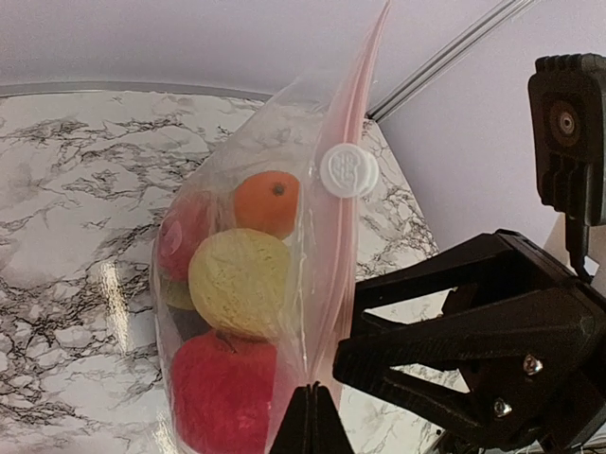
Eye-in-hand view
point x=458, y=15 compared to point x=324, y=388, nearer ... Point x=324, y=388.
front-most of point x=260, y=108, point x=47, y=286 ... Point x=47, y=286.
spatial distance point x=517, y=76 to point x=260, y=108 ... 559 millimetres.
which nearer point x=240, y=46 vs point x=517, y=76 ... Point x=240, y=46.
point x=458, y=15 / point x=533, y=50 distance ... 183 millimetres.
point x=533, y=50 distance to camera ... 499 millimetres.
